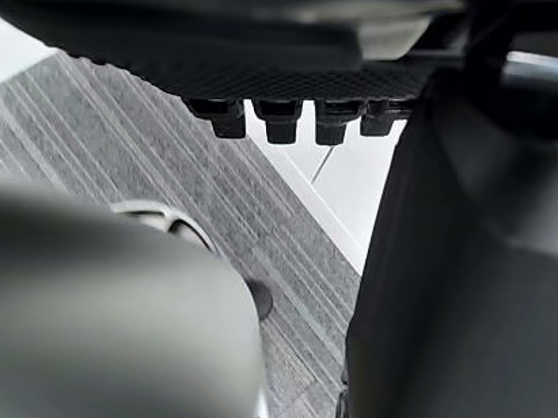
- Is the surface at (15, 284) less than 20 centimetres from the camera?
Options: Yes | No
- Yes
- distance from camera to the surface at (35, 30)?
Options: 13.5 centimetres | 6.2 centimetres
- 6.2 centimetres
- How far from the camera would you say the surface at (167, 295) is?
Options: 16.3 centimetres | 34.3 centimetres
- 16.3 centimetres
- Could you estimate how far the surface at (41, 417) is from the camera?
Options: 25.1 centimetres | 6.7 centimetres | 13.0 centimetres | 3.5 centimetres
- 13.0 centimetres
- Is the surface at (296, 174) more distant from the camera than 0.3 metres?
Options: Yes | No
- Yes
